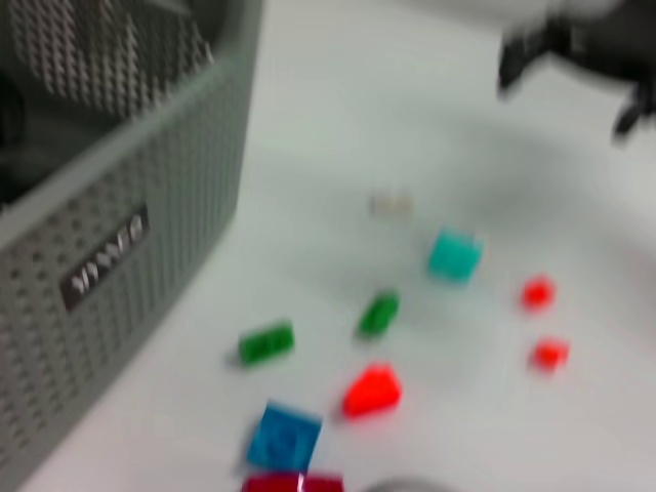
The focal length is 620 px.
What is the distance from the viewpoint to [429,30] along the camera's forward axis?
714mm

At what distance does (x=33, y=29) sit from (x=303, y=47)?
27.5cm

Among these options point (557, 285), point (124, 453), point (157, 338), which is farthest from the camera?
point (557, 285)

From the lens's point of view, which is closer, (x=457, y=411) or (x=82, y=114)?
(x=457, y=411)

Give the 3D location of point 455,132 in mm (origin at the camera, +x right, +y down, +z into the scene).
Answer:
(121, -107, 570)

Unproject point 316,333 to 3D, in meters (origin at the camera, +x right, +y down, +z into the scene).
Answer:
(-0.004, 0.052, 0.386)

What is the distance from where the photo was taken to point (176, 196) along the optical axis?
322mm

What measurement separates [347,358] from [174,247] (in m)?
0.122

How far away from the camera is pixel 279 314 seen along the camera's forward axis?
1.285ft

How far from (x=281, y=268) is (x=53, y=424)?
6.84 inches

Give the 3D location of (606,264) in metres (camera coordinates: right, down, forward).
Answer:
(0.212, 0.011, 0.470)

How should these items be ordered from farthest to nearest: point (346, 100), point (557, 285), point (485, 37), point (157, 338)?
point (485, 37) > point (346, 100) > point (557, 285) > point (157, 338)

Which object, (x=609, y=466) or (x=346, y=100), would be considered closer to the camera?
(x=609, y=466)

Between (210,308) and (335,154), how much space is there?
19.4cm

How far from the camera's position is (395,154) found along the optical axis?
1.746 feet

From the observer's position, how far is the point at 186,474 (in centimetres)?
31.4

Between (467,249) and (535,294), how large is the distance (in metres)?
0.056

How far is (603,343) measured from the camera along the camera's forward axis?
41.5 cm

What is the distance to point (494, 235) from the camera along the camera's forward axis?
476mm

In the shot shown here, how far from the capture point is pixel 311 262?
1.401 feet

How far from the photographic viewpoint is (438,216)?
0.482m

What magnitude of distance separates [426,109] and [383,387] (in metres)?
0.329

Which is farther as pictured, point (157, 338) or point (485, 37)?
point (485, 37)
